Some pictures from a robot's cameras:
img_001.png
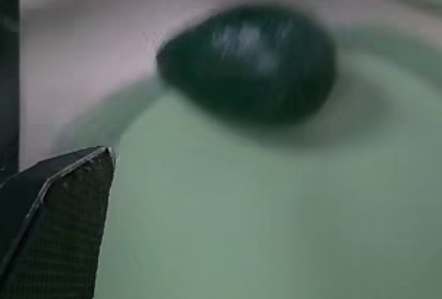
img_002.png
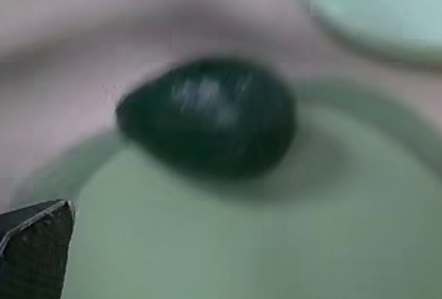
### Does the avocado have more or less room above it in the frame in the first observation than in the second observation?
less

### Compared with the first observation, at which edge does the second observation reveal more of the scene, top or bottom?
top

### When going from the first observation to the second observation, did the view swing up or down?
up

